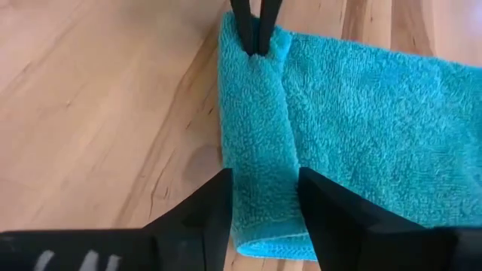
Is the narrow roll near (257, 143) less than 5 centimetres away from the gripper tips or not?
Yes
